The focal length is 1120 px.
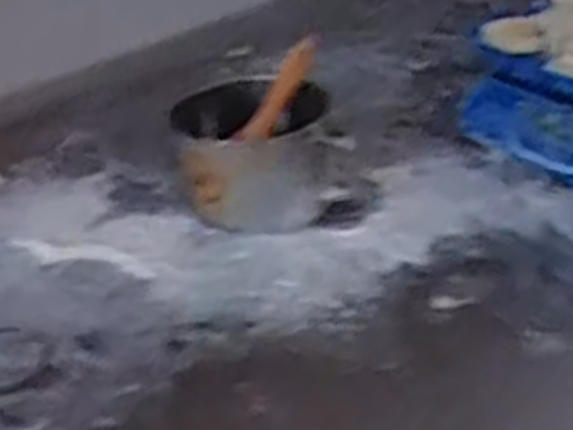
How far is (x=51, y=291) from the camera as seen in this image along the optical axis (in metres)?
0.889

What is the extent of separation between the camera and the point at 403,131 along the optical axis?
104.2 cm

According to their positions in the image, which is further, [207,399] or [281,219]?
[281,219]

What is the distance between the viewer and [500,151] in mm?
967

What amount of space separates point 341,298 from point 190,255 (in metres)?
0.142

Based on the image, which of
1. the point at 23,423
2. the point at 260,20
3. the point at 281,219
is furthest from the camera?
the point at 260,20

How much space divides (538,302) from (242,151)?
261 mm

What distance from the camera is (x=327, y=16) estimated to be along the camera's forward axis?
3.926 feet

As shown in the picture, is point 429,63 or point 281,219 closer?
point 281,219

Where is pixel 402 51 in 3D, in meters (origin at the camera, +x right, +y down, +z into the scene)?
(0.118, -0.167, 1.141)

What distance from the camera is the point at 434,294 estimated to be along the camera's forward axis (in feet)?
2.765

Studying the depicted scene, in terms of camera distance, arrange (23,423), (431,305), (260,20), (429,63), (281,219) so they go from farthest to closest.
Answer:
(260,20), (429,63), (281,219), (431,305), (23,423)

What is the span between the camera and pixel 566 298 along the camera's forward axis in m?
0.830

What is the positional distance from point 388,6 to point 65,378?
0.540 m

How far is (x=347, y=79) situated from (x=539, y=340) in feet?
1.610

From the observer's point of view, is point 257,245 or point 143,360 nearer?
point 143,360

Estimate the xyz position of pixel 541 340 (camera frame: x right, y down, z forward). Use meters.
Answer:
(0.181, 0.089, 0.798)

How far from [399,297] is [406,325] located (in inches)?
1.12

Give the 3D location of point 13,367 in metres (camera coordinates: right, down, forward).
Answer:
(-0.191, 0.106, 0.793)

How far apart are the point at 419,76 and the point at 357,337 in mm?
409

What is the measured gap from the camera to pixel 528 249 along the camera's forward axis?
88.3 cm

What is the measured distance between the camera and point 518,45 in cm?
92.7

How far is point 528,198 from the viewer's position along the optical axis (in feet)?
3.059
